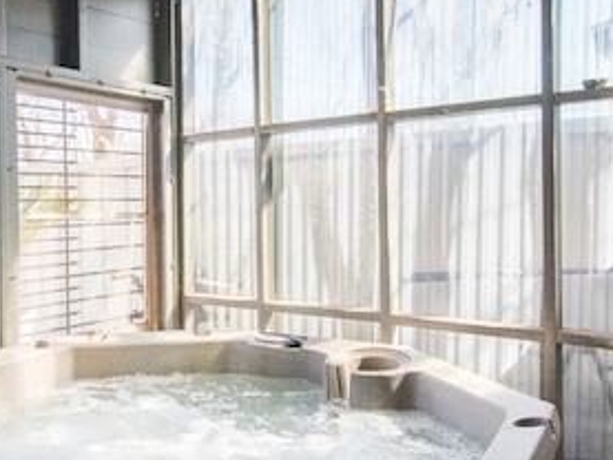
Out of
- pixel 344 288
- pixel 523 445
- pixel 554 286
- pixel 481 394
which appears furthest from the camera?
pixel 344 288

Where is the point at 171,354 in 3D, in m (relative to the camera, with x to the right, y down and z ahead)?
(-0.52, 0.48, 2.78)

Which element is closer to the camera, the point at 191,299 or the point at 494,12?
the point at 494,12

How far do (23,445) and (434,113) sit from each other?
188 centimetres

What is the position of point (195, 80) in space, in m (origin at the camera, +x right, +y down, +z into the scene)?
(-0.55, -0.73, 3.58)

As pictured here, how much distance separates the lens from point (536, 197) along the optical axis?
8.92ft

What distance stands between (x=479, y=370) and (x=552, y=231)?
23.1 inches

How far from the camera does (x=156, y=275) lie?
3592 mm

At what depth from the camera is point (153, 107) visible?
3559 mm

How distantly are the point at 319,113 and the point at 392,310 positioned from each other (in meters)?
0.88

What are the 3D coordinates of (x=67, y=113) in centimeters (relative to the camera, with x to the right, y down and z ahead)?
(-106, -51, 316)

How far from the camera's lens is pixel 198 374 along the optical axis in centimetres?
280

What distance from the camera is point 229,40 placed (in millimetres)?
3460

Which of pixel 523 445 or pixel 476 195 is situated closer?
pixel 523 445

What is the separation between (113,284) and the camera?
3426 mm

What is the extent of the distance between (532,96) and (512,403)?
1.16 metres

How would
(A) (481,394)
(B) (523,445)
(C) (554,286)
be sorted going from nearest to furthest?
(B) (523,445) < (A) (481,394) < (C) (554,286)

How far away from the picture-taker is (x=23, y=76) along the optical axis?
9.40 ft

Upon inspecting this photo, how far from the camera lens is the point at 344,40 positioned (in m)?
3.13

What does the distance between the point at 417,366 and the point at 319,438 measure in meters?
0.45

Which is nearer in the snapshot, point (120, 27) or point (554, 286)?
point (554, 286)

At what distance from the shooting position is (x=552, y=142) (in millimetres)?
2652

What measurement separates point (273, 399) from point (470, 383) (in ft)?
2.32
